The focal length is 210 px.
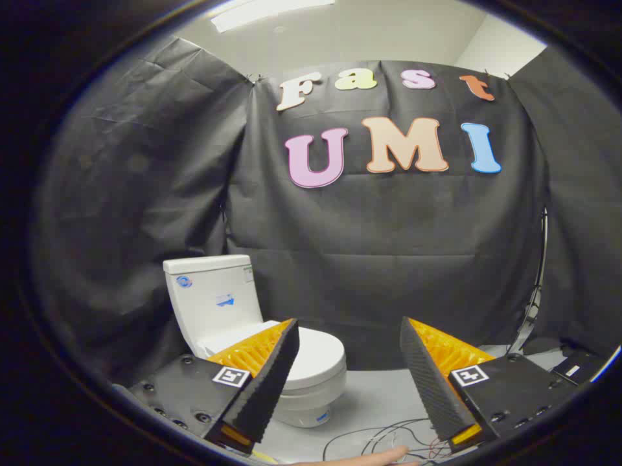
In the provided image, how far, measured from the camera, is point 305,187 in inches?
35.39

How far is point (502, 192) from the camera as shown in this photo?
1.895 feet

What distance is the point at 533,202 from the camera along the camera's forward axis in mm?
514

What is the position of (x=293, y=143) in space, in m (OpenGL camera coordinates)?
(-0.099, 0.481, -0.921)

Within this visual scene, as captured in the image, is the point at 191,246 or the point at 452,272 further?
the point at 191,246

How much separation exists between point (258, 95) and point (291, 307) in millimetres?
1400

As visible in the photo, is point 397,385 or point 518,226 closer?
point 518,226

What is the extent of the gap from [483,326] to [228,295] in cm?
105.6

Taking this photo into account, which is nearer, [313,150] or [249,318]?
[249,318]

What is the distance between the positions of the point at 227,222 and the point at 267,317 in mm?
581

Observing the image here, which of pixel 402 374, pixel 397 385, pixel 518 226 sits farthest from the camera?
pixel 402 374

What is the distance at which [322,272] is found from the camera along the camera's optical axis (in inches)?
34.20

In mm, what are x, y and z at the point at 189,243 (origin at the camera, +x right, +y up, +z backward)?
(-529, -41, -807)

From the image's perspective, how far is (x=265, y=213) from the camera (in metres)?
0.987

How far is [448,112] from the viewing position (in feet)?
2.128

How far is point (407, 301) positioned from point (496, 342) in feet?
1.926

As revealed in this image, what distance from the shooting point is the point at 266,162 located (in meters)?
0.993

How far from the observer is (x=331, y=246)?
0.851m

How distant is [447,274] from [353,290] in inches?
15.11

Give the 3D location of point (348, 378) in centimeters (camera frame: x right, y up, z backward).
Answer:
(12.6, -74.7, -72.4)

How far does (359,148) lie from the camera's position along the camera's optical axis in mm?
786

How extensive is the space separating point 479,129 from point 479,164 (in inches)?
8.53

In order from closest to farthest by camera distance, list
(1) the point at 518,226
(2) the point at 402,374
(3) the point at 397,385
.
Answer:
(1) the point at 518,226 → (3) the point at 397,385 → (2) the point at 402,374
